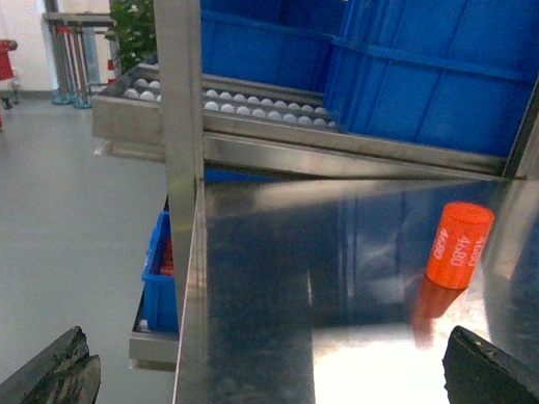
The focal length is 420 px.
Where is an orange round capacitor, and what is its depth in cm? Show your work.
Location: (466, 222)
Opposite edges: (444, 287), (472, 203)
Size in the image = sqrt((472 - 444)**2 + (287 - 203)**2) = 89 px
Physical size ~ 9.4 cm
Distance = focal length * physical size / size in the image = 420 * 9.4 / 89 = 44.4 cm
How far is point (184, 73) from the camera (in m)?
0.635
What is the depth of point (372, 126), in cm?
79.9
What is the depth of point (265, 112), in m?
0.991
